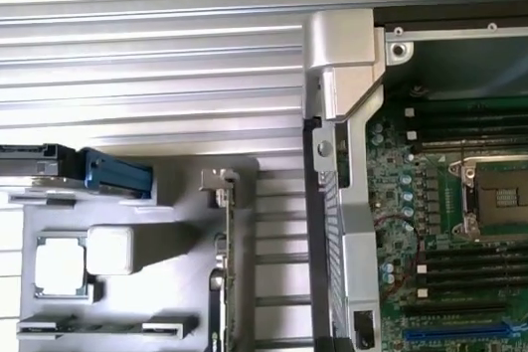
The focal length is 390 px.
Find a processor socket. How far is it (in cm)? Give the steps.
Pixel: (508, 195)
Edges: (502, 156), (506, 238)
Apparent size = sqrt((506 - 502)**2 + (238 - 156)**2) = 82 px
Real size ~ 7.5 cm
Depth = focal length * real size / apparent size = 390 * 7.5 / 82 = 35.7 cm
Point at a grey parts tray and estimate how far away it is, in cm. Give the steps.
Pixel: (170, 289)
Edges: (22, 264), (254, 268)
Apparent size = sqrt((254 - 22)**2 + (268 - 264)**2) = 232 px
Real size ~ 21.7 cm
Depth = focal length * real size / apparent size = 390 * 21.7 / 232 = 36.5 cm
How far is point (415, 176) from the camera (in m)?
0.355
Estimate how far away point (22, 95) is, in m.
0.379
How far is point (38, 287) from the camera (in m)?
0.350
